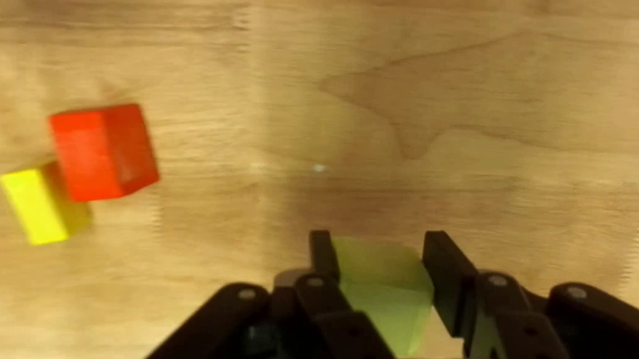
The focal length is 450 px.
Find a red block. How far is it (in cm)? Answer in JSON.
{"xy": [103, 143], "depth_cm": 20.0}
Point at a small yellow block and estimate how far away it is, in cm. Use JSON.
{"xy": [51, 214], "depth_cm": 21.6}
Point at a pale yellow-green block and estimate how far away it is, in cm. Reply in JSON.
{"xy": [385, 281], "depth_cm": 14.6}
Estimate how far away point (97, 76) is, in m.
0.219
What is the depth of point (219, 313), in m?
0.109
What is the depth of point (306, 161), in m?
0.236
